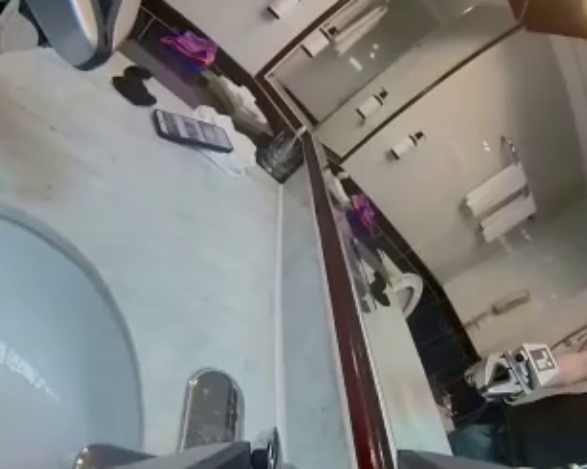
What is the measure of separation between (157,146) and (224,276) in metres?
0.274

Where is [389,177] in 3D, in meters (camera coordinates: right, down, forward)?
(0.458, -0.291, 1.379)

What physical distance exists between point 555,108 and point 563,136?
0.176 meters

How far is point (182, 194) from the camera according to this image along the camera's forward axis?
462 millimetres

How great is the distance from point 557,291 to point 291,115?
1.609 meters

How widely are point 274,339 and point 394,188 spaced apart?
3.979 ft

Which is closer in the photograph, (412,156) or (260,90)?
(260,90)

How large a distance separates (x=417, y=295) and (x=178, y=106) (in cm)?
141.2

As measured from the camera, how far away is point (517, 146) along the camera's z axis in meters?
1.236

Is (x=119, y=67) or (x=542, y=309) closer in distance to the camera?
(x=119, y=67)

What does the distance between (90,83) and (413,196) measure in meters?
1.368

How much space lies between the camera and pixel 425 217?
1.480 metres

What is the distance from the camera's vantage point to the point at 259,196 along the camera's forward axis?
0.678 m

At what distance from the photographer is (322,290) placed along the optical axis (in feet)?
1.277

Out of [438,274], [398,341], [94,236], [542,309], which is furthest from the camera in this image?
[438,274]

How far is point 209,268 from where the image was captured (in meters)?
0.393

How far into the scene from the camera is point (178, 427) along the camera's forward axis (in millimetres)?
212

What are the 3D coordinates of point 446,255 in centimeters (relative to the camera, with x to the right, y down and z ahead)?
(92.5, 10.1, 161.2)

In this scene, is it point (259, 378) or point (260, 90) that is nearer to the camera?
point (259, 378)

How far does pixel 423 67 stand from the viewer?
114.0 centimetres

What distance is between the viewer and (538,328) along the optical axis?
3.863 ft

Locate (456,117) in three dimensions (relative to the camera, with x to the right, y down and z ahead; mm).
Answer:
(723, -566, 1205)

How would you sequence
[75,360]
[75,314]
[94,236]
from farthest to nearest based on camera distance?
[94,236] > [75,314] > [75,360]
